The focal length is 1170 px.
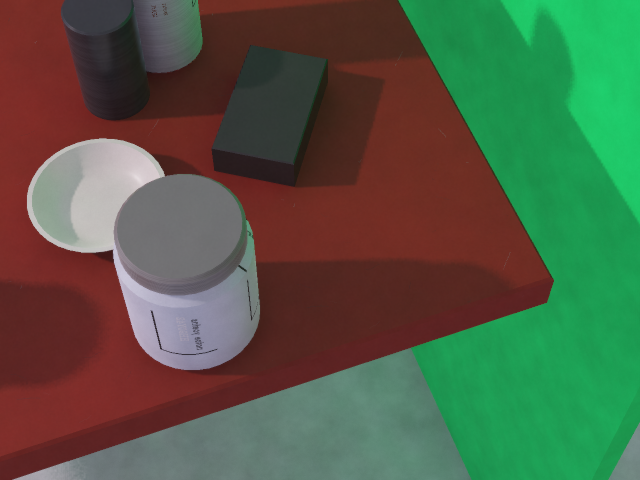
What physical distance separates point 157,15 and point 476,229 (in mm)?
234

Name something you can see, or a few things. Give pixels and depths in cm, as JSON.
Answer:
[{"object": "box", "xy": [270, 115], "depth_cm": 71.5}, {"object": "bowl", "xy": [87, 192], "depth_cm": 70.8}]

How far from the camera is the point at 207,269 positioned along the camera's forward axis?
1.874 ft

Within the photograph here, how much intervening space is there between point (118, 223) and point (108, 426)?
4.67 inches

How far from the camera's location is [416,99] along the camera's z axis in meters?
0.75

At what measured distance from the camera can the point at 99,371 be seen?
0.65 meters

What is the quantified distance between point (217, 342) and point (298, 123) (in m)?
0.16

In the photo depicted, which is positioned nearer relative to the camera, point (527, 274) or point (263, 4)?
point (527, 274)

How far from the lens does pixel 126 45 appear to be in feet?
2.28

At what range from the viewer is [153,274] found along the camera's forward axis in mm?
570

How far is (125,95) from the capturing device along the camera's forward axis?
2.382 ft

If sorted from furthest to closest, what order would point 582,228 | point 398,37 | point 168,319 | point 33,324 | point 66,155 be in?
point 582,228 → point 398,37 → point 66,155 → point 33,324 → point 168,319

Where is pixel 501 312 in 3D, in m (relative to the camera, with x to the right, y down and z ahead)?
(0.107, 0.043, 0.691)

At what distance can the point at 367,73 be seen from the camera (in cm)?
76.5

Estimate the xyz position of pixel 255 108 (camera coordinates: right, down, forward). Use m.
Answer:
(-0.040, -0.081, 0.718)

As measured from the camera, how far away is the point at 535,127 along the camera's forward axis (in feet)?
2.95

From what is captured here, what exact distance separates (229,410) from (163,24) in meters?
0.80
